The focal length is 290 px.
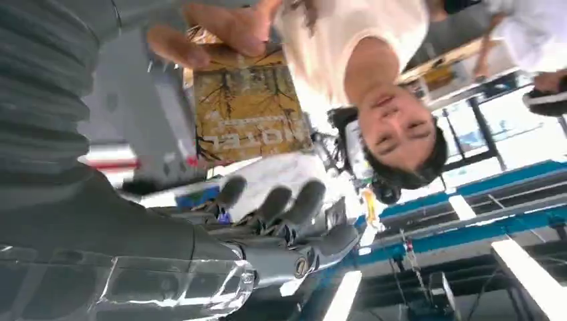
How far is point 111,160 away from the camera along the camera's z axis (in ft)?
4.164

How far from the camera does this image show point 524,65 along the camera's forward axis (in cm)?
189.3

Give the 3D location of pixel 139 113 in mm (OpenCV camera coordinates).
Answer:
(-650, -222, 1293)

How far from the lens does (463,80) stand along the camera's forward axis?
2.453m

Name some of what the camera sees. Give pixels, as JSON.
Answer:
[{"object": "card", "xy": [249, 107]}]

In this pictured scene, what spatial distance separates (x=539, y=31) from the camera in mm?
1777

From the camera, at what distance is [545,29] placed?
1.755m

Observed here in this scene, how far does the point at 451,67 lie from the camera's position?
248.5 cm

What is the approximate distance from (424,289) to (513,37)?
1.751 meters

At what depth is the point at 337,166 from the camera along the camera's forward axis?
2108mm

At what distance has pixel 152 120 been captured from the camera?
133.3 cm

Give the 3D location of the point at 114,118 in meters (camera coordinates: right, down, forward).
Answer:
(-0.735, -0.191, 1.247)
